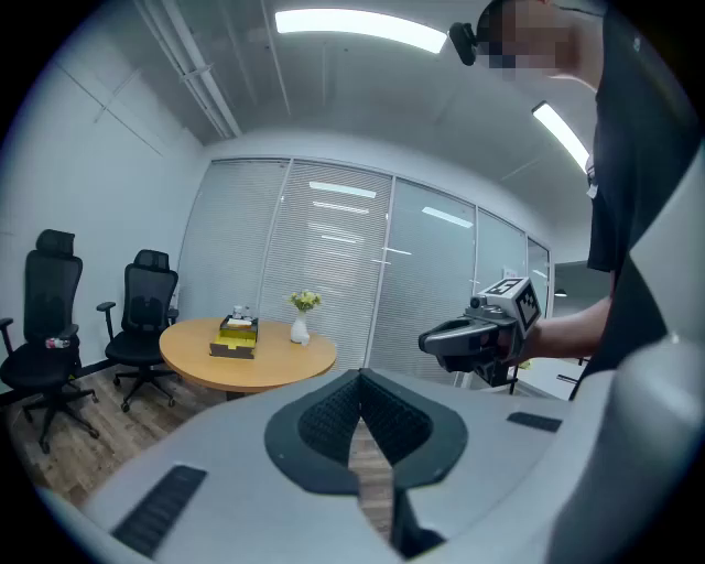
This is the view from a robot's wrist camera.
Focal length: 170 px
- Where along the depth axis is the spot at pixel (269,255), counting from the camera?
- 4.8 ft
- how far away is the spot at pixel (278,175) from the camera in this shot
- 4.9 ft
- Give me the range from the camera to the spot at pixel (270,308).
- 4.7 ft
